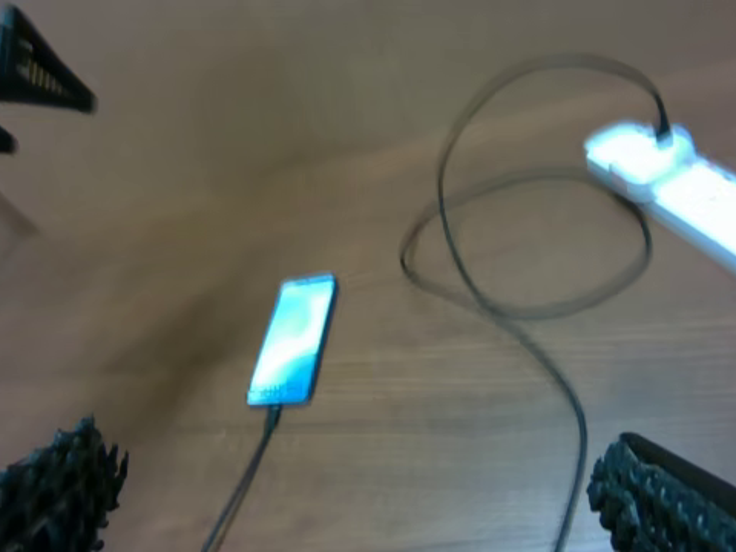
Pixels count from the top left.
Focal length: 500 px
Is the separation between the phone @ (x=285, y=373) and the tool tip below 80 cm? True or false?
True.
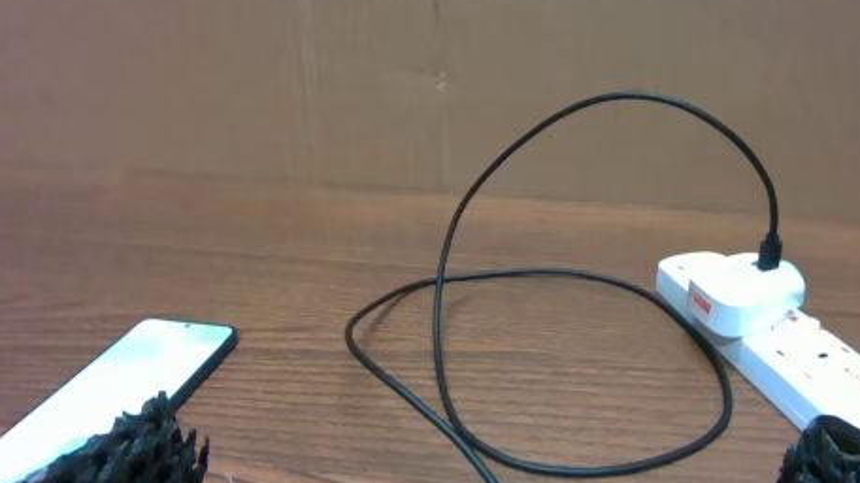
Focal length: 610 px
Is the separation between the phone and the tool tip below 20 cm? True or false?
False.
